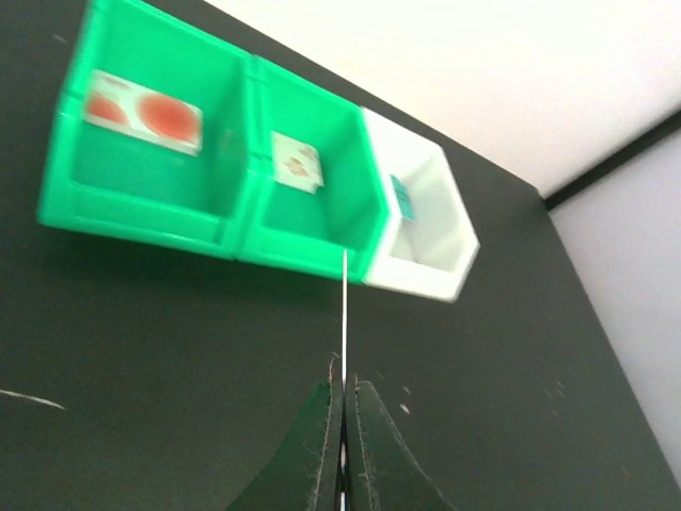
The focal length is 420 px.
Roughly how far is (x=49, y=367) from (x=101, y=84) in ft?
0.746

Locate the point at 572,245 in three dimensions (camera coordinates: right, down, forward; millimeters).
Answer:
(476, -27, 855)

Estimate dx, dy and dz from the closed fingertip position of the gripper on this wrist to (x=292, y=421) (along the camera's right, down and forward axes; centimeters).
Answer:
(-3.6, 8.3, 20.1)

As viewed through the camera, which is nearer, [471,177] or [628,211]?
[471,177]

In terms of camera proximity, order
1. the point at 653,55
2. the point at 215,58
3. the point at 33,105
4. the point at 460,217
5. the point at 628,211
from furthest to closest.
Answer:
the point at 628,211, the point at 653,55, the point at 460,217, the point at 215,58, the point at 33,105

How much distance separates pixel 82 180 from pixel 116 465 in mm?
192

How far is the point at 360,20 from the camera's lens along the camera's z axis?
55.9cm

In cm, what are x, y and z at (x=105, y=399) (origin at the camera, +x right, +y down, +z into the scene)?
(-13.6, 8.1, 23.8)

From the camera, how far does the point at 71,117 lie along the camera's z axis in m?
0.229

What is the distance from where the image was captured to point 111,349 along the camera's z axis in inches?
9.98

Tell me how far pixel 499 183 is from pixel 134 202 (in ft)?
2.170

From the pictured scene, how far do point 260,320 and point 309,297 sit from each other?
0.055m

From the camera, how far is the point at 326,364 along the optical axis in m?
0.340

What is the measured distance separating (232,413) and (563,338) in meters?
0.507

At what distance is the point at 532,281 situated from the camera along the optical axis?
631mm

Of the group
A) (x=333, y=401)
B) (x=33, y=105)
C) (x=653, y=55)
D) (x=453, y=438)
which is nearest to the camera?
(x=333, y=401)

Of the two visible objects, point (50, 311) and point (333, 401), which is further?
point (50, 311)

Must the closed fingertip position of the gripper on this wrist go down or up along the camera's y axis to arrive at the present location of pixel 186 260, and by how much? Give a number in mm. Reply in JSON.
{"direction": "up", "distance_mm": 32}

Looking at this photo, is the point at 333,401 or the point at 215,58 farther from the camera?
the point at 215,58

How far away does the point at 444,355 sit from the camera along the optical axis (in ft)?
1.404

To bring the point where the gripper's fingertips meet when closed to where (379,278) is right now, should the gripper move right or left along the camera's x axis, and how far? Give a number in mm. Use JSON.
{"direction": "right", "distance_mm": 33}

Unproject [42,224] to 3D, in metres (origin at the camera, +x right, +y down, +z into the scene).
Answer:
(-0.194, -0.022, 0.267)

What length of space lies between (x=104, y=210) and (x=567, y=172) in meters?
0.876

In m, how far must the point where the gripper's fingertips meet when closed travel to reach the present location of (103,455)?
0.198

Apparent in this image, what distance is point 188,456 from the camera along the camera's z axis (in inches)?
9.77

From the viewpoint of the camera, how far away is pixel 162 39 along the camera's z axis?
0.329 metres

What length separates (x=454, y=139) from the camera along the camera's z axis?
755 millimetres
